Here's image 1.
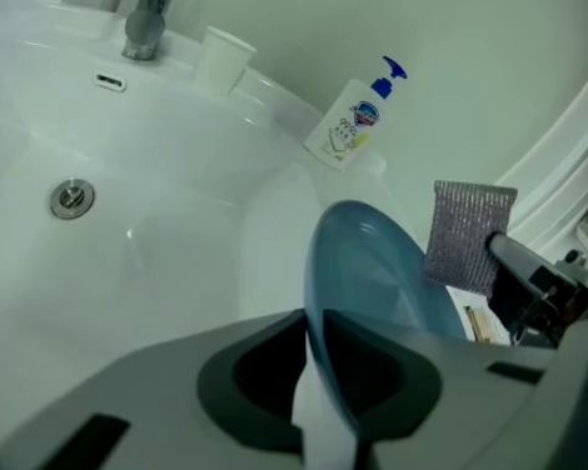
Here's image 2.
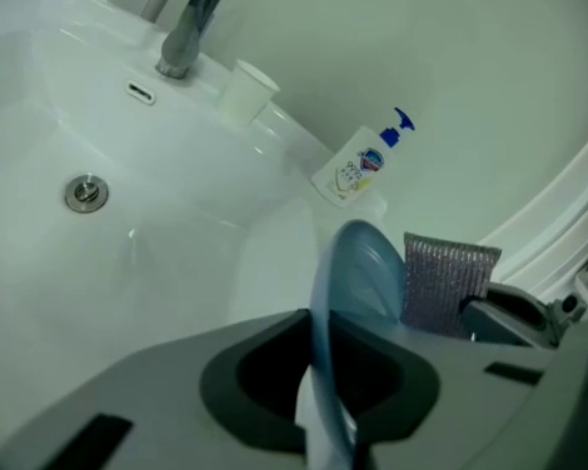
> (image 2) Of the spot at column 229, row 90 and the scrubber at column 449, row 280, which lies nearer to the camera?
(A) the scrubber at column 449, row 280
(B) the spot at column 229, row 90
(A)
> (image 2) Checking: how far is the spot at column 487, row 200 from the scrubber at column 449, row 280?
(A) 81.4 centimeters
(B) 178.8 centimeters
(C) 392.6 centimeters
(A)
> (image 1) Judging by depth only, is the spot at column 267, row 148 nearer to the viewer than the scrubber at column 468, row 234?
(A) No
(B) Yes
(A)
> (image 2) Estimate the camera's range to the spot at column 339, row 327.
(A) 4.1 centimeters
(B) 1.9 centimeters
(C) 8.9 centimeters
(C)
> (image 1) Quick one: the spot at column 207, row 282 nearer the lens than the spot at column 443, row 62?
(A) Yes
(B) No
(A)
